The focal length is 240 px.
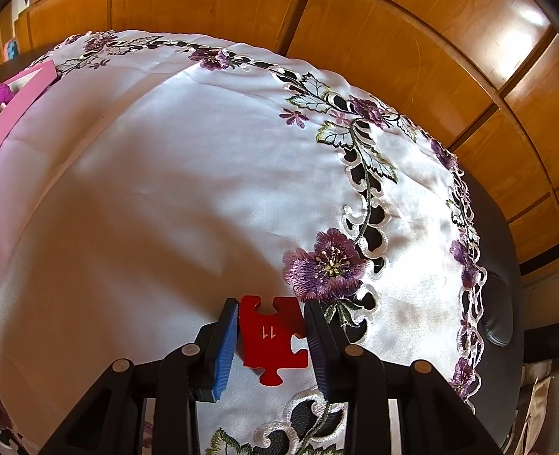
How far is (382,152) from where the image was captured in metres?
0.235

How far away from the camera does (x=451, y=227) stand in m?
0.224

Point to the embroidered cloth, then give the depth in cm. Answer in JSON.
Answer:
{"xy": [161, 204], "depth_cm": 13.5}

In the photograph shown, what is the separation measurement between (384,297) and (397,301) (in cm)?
1.4

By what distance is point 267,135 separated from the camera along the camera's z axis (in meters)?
0.191

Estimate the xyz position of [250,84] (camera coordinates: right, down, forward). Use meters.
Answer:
(-0.029, -0.153, 0.218)

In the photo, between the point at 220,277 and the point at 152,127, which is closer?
the point at 220,277

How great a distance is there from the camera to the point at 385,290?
156 mm

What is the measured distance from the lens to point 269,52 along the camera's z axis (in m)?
0.280

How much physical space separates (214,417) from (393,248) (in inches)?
6.82

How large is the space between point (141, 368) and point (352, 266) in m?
0.140

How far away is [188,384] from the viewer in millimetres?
58

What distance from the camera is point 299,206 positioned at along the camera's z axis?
16.6 centimetres

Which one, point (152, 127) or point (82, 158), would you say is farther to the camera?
point (152, 127)

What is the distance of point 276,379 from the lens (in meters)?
0.099

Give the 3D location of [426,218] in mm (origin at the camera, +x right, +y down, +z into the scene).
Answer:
(153, -11, 211)

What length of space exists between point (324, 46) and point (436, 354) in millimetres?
438

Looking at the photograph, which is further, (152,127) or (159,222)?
(152,127)
